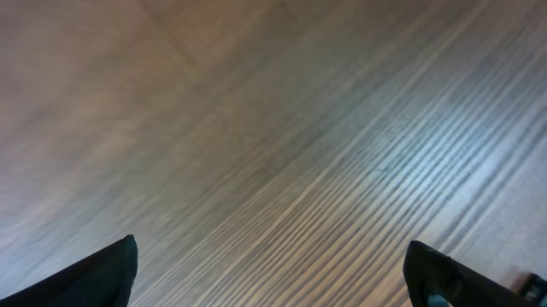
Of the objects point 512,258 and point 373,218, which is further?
point 512,258

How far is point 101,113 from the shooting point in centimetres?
20.1

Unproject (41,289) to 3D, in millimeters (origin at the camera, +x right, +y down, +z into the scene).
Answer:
(-51, 30, 61)

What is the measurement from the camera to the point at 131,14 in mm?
205

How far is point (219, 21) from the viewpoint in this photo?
215 mm

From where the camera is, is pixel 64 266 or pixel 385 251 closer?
pixel 64 266

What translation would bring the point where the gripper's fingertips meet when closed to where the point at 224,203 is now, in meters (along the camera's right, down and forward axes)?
(-0.036, 0.005, 0.121)

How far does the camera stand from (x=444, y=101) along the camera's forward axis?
0.249m

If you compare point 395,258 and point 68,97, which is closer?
point 68,97

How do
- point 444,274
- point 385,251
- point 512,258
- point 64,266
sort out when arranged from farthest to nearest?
1. point 512,258
2. point 385,251
3. point 64,266
4. point 444,274

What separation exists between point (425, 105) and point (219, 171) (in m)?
0.189

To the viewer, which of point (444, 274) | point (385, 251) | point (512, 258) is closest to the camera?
point (444, 274)

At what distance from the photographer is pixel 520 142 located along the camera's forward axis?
0.264 meters

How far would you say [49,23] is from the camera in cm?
19.6

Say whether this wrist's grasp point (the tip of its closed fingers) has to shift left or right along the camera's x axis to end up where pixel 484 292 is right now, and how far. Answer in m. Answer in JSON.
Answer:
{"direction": "right", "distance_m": 0.048}

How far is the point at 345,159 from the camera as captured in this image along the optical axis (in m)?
0.232

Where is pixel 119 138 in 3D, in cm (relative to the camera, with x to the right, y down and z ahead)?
(-11.2, -1.0, 20.3)

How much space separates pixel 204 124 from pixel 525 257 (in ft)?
1.068

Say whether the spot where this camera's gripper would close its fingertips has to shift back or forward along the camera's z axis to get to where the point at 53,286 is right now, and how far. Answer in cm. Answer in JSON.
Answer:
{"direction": "back", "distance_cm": 3.3}

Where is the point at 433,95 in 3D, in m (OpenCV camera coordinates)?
(0.146, -0.051, 0.247)

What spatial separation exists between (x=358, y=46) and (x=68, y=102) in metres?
0.229

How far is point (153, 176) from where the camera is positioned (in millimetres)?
207

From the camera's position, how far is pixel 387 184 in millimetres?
239

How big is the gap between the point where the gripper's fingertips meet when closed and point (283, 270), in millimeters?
143

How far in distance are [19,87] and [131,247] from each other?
0.182m

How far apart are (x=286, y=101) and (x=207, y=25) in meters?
0.085

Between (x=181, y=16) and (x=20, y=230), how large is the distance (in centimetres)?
19.2
